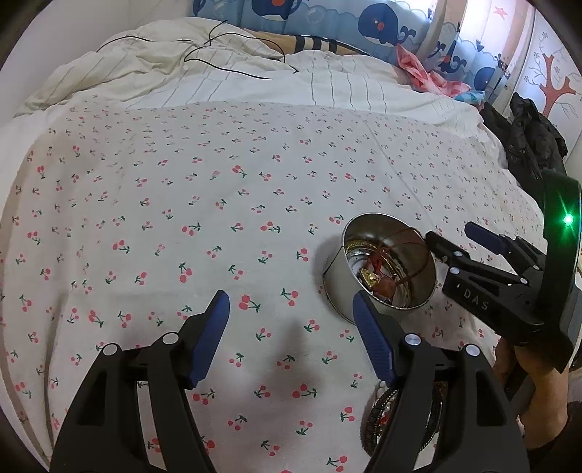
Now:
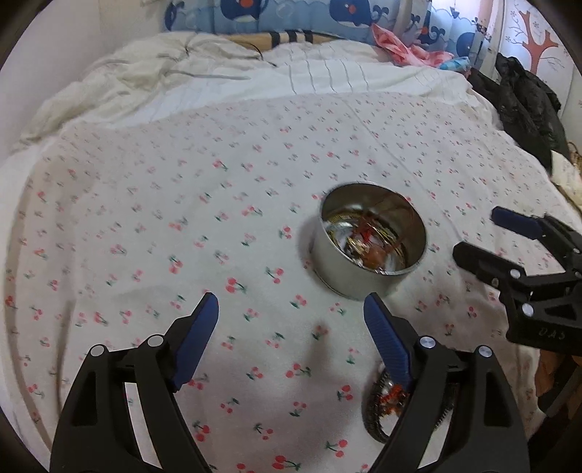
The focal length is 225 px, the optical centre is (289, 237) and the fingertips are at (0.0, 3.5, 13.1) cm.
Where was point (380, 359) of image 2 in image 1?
[378, 381]
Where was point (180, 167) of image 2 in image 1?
[194, 165]
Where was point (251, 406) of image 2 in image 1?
[259, 424]
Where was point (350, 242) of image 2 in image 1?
[362, 272]
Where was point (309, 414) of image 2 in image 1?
[314, 432]
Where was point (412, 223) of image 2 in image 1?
[423, 260]
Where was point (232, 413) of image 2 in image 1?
[240, 430]
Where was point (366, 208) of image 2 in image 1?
[378, 237]
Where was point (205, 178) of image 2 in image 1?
[221, 182]
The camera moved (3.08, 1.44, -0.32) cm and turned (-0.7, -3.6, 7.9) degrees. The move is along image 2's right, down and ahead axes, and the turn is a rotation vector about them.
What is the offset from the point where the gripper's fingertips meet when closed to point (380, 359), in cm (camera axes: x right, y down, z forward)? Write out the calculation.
In image 1: (378, 381)
Lens distortion: too large to triangulate
Estimated depth ≈ 14.8 cm
Right of the camera ≈ 7.2 cm
Down from the camera ≈ 9.6 cm
Offset = (right, down, depth) - fingertips = (7.2, 9.6, 14.8) - (0.0, 3.5, 13.1) = (7.2, 6.1, 1.7) cm
Is that point where the fingertips would close? no
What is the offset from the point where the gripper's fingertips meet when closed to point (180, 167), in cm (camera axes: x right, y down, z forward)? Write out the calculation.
In image 1: (194, 165)
Lens distortion: too large to triangulate
Estimated depth ≈ 25.9 cm
Right of the camera ≈ -14.3 cm
Down from the camera ≈ -9.1 cm
Offset = (right, down, depth) - fingertips = (-14.3, -9.1, 25.9) - (0.0, 3.5, 13.1) = (-14.3, -12.6, 12.8) cm
Is that point where the fingertips would close? no
